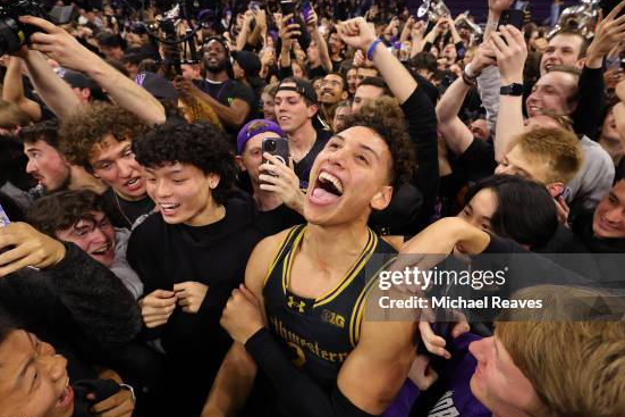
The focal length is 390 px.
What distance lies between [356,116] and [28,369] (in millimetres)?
1416

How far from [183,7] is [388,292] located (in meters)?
3.73

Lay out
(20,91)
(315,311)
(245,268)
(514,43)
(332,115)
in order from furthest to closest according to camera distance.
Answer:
1. (332,115)
2. (20,91)
3. (514,43)
4. (245,268)
5. (315,311)

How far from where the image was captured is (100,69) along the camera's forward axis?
6.68 ft

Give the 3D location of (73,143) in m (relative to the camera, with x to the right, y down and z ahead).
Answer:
(-1.24, -0.34, 2.02)

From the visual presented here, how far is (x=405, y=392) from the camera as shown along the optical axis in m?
1.33

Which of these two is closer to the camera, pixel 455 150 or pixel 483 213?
pixel 483 213

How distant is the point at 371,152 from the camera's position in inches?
59.9

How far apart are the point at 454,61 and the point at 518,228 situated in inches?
237

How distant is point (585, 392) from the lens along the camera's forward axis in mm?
788

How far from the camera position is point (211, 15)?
4.40 meters

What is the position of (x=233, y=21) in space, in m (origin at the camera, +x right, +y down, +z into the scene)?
(-1.30, -3.06, 6.41)

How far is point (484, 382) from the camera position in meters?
1.00

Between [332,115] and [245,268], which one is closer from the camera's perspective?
[245,268]

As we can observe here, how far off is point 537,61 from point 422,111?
3.07 metres

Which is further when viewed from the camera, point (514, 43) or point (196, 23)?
point (196, 23)

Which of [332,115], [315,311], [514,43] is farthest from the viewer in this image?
[332,115]

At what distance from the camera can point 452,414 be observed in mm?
1188

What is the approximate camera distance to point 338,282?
1.39m

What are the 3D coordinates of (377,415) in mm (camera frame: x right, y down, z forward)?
(198, 636, 1216)

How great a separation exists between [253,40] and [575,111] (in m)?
5.07

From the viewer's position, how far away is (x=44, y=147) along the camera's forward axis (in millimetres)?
2158

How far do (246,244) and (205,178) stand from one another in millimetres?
348
